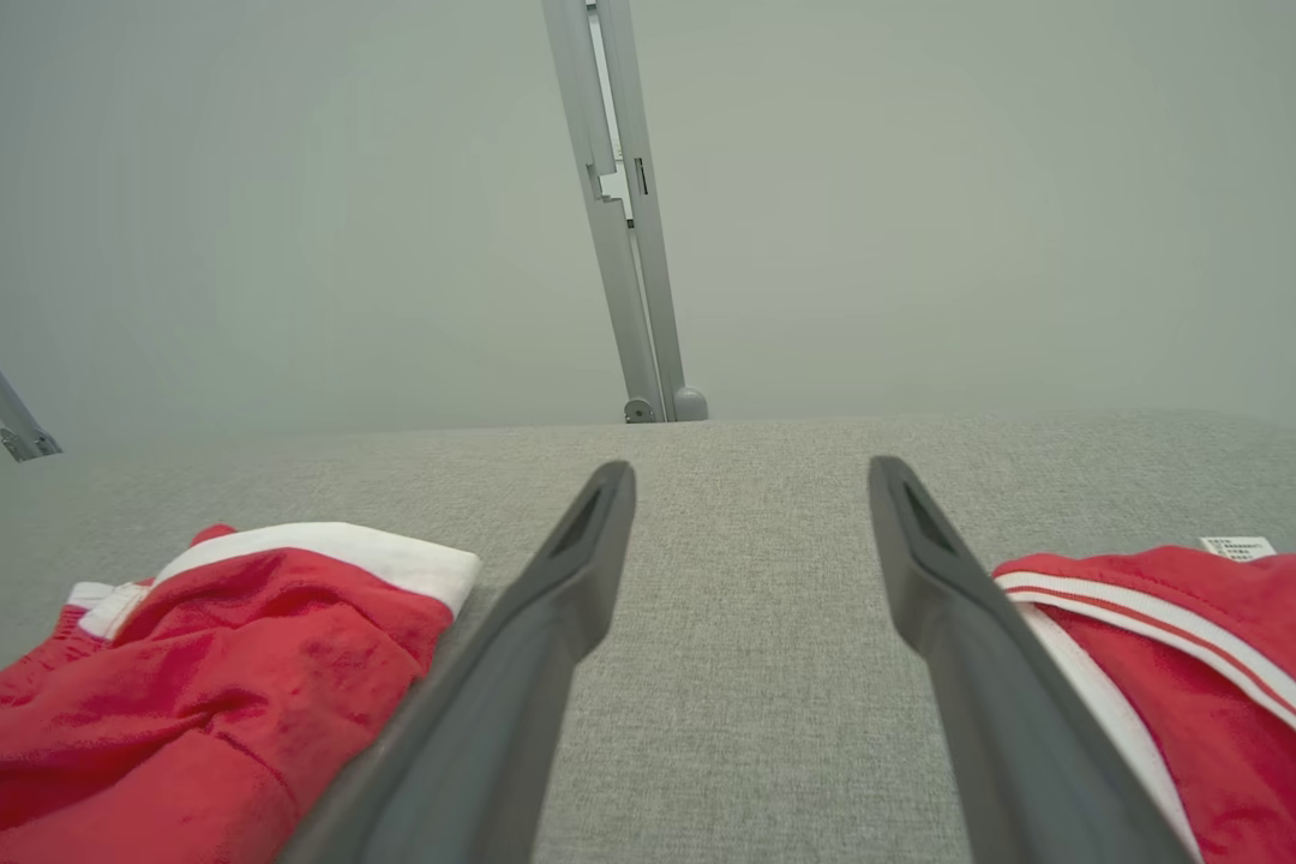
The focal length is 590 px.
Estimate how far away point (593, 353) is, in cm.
70.0
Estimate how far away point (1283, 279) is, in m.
0.57
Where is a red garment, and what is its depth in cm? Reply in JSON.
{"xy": [1258, 673], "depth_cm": 16.1}
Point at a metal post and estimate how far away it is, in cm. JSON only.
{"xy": [622, 240], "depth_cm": 63.5}
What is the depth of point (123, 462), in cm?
43.6
